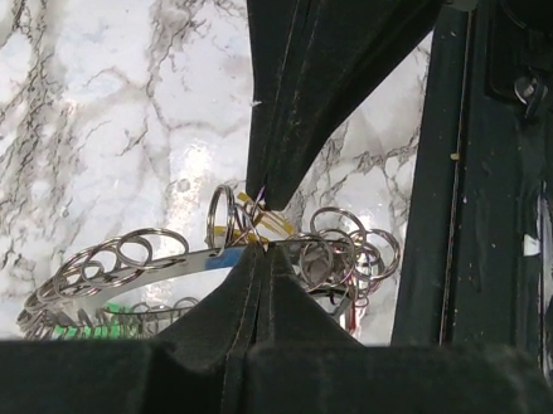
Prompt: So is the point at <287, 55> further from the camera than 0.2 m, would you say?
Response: no

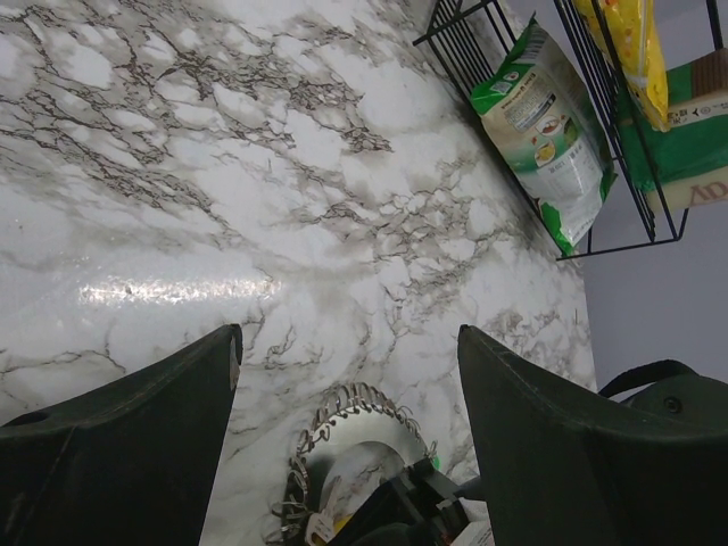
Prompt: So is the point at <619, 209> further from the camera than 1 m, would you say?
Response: no

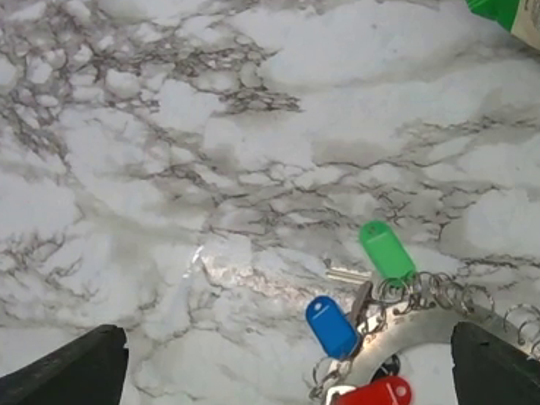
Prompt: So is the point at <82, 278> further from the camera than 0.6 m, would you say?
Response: no

